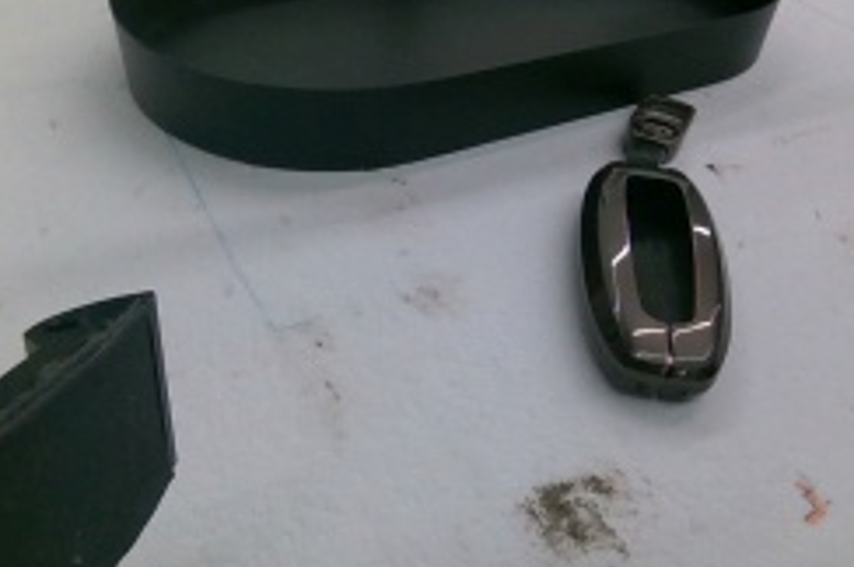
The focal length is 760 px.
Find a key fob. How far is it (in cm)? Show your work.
Pixel: (656, 278)
Edges: (583, 256), (719, 245)
Apparent size = √((719 − 583)² + (256 − 245)²) = 136 px
Real size ≈ 3.9 cm
Distance = focal length × real size ÷ apparent size = 760 × 3.9 ÷ 136 = 21.8 cm
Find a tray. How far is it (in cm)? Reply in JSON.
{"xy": [414, 127], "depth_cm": 25.2}
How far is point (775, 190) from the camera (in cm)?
27.1
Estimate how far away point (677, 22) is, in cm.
37.0
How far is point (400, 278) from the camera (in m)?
0.219
